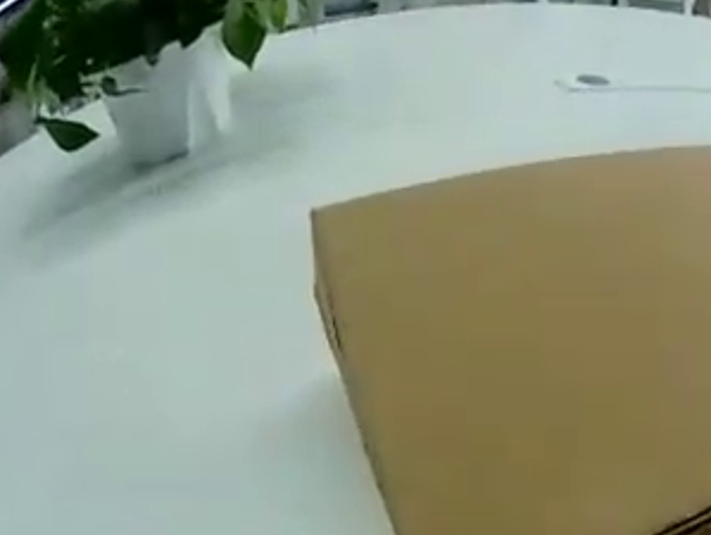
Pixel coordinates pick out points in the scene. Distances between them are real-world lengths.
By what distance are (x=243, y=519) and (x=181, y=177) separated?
37.2cm

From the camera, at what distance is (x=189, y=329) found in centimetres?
30.4

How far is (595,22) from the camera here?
2.673ft

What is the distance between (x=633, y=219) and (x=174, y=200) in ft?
1.318

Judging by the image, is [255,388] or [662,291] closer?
[662,291]

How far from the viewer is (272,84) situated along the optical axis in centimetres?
67.1

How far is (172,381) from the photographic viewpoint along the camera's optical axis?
273 millimetres

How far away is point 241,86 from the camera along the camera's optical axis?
0.700 m

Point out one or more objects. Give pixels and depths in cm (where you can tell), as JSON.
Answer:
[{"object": "white table", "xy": [79, 457]}, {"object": "cardboard shoe box", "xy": [638, 348], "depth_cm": 10.9}, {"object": "potted plant", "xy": [160, 15]}]

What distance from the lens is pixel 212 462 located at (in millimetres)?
225

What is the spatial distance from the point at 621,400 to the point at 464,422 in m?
0.037

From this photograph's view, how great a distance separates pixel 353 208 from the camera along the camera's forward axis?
0.611 ft

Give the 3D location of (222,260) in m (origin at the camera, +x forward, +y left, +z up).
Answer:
(0.352, 0.096, 0.008)

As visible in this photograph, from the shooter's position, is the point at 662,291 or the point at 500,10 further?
the point at 500,10

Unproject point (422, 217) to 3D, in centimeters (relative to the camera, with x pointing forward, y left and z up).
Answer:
(16.9, -2.2, 1.7)

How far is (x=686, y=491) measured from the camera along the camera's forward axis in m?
0.078

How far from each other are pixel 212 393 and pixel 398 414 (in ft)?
0.570

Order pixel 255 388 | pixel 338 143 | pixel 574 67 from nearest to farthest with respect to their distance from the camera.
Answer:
pixel 255 388
pixel 338 143
pixel 574 67
